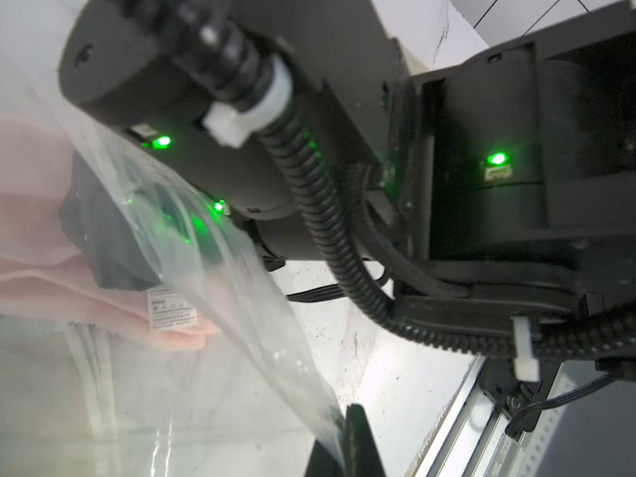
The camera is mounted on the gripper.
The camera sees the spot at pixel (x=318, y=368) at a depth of 29 centimetres.
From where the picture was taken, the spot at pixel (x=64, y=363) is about 23 centimetres away.
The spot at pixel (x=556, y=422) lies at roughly 35 centimetres from the camera.
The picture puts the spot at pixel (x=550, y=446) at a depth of 34 centimetres.
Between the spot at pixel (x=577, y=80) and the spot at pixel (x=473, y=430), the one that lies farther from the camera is the spot at pixel (x=473, y=430).
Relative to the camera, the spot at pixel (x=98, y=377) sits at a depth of 23 centimetres.
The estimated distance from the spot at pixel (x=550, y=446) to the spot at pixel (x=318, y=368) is 25 centimetres.
